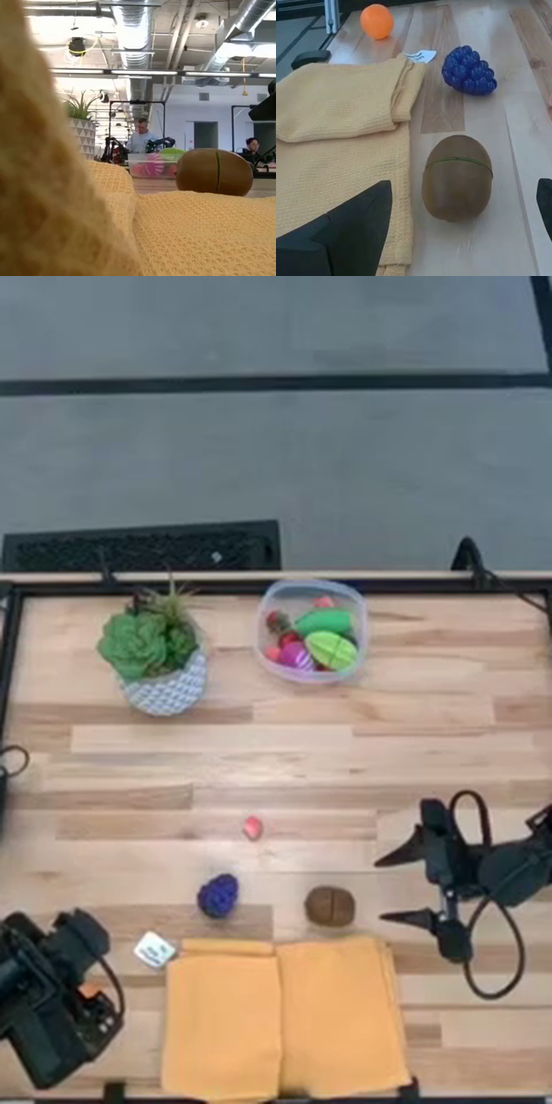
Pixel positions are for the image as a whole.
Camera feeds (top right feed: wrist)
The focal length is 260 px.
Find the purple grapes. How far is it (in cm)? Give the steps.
Location: (469, 71)
Edge pixels: (448, 54), (488, 94)
Apparent size = sqrt((488 - 448)^2 + (94 - 54)^2) = 57 px
Physical size: about 6.2 cm
Distance from the camera = focal length * physical size / apparent size = 260 * 6.2 / 57 = 28.3 cm
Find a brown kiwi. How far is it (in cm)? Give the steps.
Location: (458, 176)
Edge pixels: (452, 222), (462, 135)
Apparent size = sqrt((462 - 452)^2 + (222 - 135)^2) = 88 px
Physical size: about 6.4 cm
Distance from the camera = focal length * physical size / apparent size = 260 * 6.4 / 88 = 18.9 cm
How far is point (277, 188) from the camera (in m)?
0.231
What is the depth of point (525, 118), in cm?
26.6
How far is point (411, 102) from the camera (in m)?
0.267
